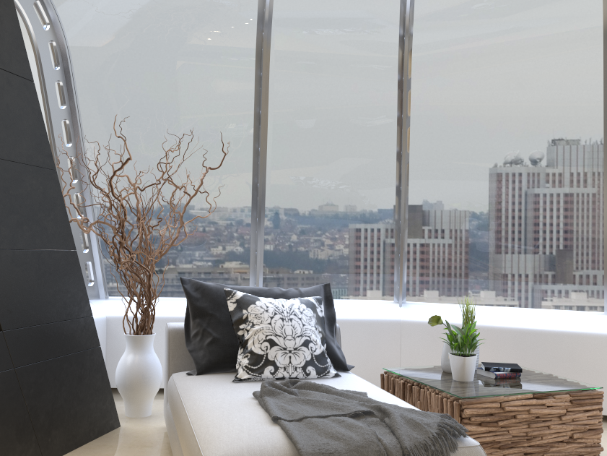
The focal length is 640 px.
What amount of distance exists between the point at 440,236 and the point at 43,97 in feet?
11.1

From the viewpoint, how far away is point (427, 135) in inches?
210

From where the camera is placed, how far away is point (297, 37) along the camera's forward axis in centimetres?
511

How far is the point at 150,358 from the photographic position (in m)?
4.40

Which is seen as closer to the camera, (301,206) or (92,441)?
(92,441)

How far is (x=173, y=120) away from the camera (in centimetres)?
524

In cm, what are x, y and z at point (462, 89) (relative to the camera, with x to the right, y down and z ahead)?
(125, -109, 513)

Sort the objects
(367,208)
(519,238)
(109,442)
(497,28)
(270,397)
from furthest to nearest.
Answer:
1. (367,208)
2. (519,238)
3. (497,28)
4. (109,442)
5. (270,397)

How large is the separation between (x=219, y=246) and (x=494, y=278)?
7.71 feet

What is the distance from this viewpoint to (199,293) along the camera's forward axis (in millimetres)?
3947

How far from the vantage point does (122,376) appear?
14.2 ft

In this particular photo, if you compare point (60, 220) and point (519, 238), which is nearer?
point (60, 220)

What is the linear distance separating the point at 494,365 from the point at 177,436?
2010 mm

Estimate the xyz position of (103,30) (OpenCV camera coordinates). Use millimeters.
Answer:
(-1561, -1538, 4973)

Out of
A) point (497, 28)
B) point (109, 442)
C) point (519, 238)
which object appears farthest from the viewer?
point (519, 238)

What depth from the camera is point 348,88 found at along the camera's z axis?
208 inches

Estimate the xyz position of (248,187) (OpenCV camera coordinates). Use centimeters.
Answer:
(-47, -34, 544)

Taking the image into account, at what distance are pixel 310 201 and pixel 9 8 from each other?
2.96 m

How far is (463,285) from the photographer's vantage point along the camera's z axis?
18.1ft

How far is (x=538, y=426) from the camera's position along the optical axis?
11.6ft

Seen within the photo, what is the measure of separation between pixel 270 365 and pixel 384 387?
1005 mm

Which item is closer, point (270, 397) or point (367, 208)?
point (270, 397)

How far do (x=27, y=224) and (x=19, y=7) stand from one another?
2.13m
